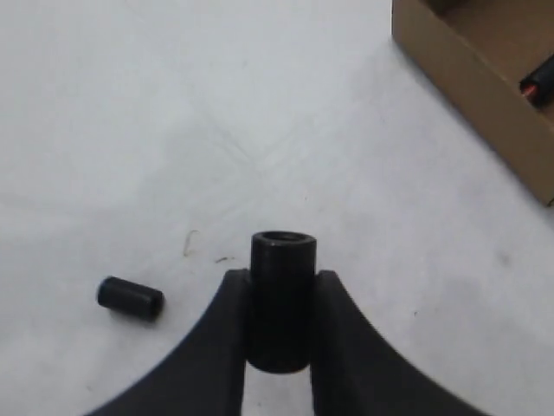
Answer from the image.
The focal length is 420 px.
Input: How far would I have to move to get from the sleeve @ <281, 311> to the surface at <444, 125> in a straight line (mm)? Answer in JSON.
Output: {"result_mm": 167}
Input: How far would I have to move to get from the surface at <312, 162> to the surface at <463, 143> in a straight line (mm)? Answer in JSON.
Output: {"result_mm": 81}
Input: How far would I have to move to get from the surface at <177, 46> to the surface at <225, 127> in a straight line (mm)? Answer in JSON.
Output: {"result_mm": 69}
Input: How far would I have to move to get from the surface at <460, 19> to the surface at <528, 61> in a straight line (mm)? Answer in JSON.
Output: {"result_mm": 44}
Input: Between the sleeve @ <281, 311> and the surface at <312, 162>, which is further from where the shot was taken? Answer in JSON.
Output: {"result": "surface at <312, 162>"}
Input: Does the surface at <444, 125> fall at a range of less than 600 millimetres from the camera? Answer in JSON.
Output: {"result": true}
